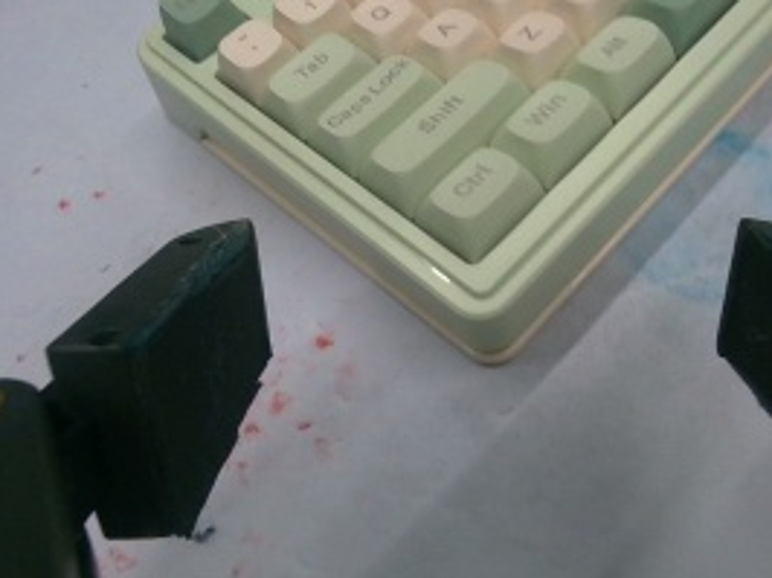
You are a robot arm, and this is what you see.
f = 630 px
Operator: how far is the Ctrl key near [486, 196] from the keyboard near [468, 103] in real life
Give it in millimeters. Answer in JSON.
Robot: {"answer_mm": 26}
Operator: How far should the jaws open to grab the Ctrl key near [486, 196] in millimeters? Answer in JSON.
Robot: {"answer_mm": 22}
